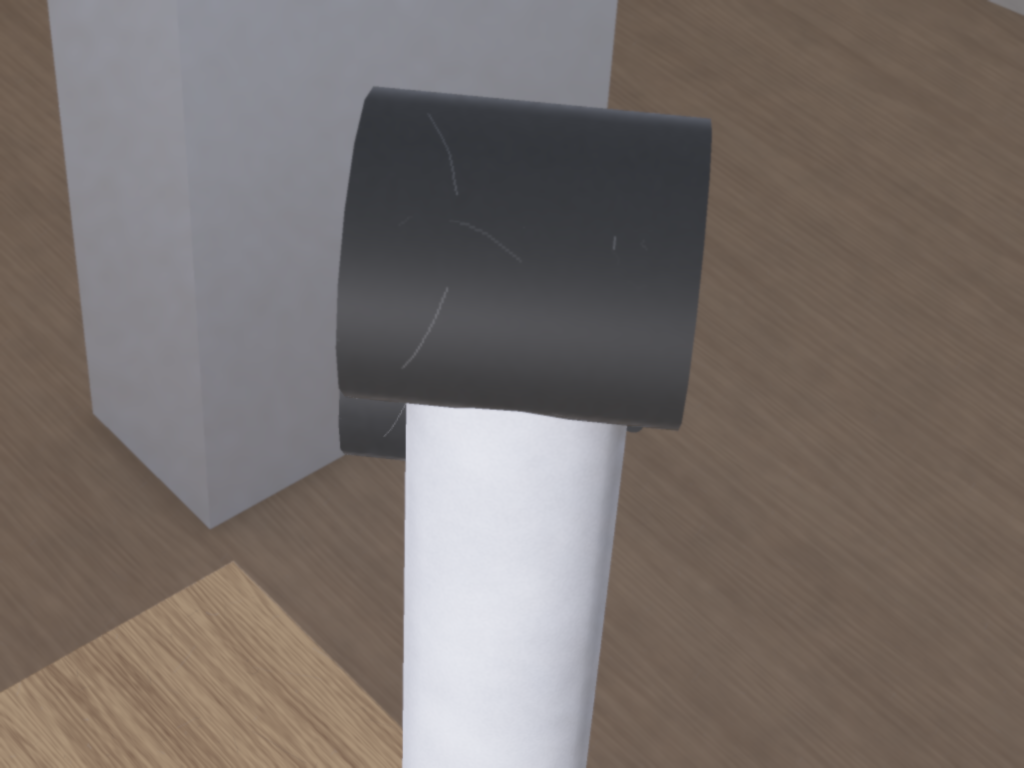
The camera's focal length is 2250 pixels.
From the lens, the spot at pixel (575,277) is about 43.7 cm away.
The distance from the spot at pixel (575,277) to the spot at pixel (583,252) is 0.5 cm.
In the comparison between the spot at pixel (911,616) and the spot at pixel (583,252), the closer to the camera is the spot at pixel (583,252).
Along the camera's viewing axis, the spot at pixel (306,81) is 223.7 cm out.
